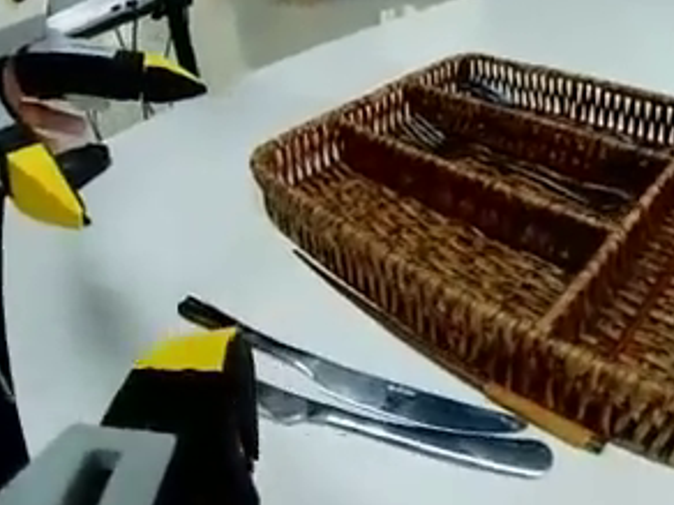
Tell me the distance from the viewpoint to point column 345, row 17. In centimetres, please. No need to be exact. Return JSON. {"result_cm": 372}
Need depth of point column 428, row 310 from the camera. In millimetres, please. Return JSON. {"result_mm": 238}
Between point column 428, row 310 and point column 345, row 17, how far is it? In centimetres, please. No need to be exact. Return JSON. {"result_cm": 398}
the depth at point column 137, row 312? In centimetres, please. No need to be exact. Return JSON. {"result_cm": 33}
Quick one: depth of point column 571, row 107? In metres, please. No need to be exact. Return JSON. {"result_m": 0.37}
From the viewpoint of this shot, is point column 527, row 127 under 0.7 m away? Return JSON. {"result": true}
